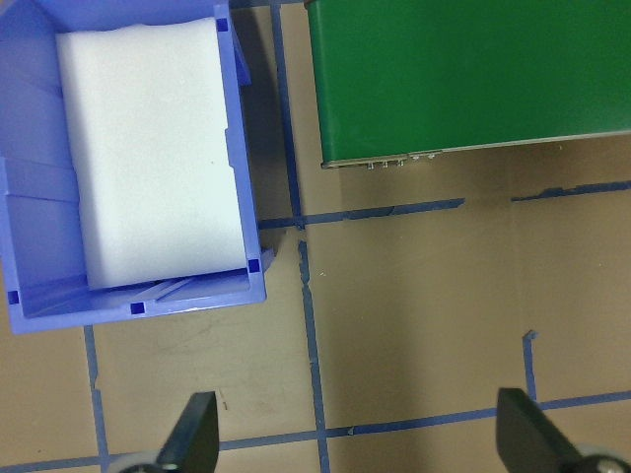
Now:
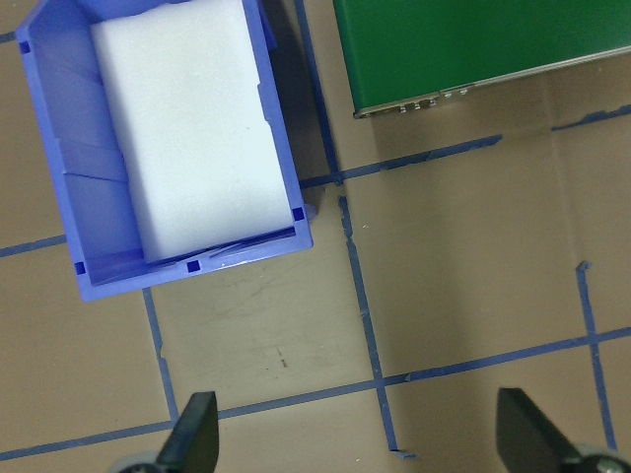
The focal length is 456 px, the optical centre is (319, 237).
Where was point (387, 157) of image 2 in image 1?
[351, 207]
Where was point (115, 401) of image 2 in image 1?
[38, 432]
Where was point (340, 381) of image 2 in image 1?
[280, 429]
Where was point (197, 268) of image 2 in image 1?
[141, 311]
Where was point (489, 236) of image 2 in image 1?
[443, 295]
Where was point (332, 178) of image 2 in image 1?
[294, 222]
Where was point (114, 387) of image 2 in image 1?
[39, 417]
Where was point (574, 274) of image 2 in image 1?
[521, 342]
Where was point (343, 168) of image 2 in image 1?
[306, 212]
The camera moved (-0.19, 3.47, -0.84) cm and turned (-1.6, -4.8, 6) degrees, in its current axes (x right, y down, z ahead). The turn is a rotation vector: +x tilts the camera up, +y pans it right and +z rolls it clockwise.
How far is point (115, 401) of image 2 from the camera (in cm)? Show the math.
Same point in image 1: (38, 432)
Lens distortion: small
Without the rotation = (38, 432) rotated by (1.6, 4.8, -6) degrees = (111, 434)
Disparity in y = 434 - 401 = 33 px
Pixels from centre = 434 - 237 = 197 px
Depth = (focal length * move down - pixels from centre * move ahead) / disparity = (456 * 3.47 - 197 * (-0.84)) / 33 = (1582.32 - (-165.48)) / 33 = 1747.8 / 33 = 53.0 cm
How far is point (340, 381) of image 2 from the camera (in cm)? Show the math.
Same point in image 1: (280, 429)
Lens distortion: small
Without the rotation = (280, 429) rotated by (1.6, 4.8, -6) degrees = (338, 415)
Disparity in y = 415 - 381 = 34 px
Pixels from centre = 415 - 237 = 178 px
Depth = (focal length * move down - pixels from centre * move ahead) / disparity = (456 * 3.47 - 178 * (-0.84)) / 34 = (1582.32 - (-149.52)) / 34 = 1731.84 / 34 = 50.9 cm
